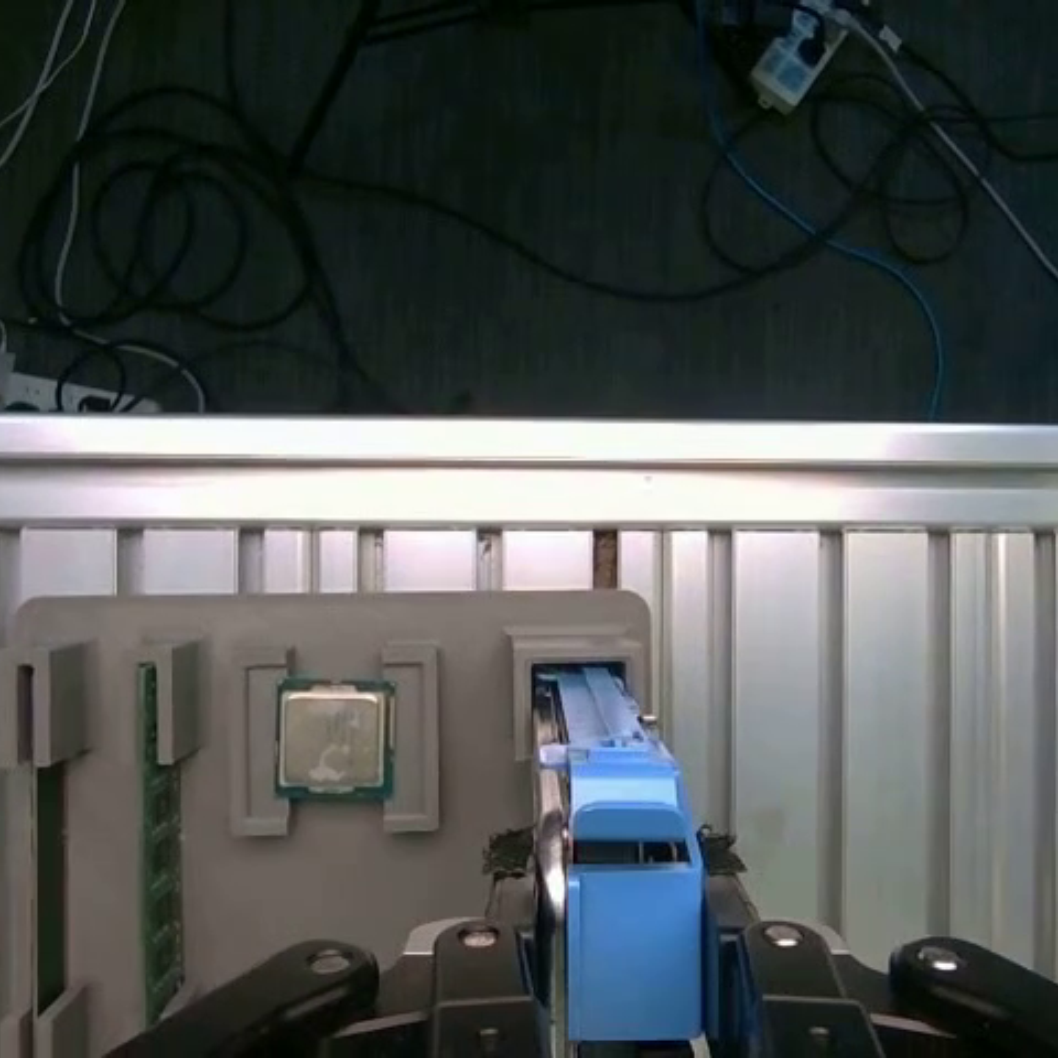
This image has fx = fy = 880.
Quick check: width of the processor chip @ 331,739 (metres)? 0.036 metres
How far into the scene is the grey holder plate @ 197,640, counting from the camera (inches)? 11.0 inches
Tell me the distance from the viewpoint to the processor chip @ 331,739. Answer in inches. 10.7 inches
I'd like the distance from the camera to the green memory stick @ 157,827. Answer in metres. 0.262 metres
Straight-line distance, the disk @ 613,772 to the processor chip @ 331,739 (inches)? 5.7 inches
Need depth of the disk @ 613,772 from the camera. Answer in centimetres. 15.3 centimetres
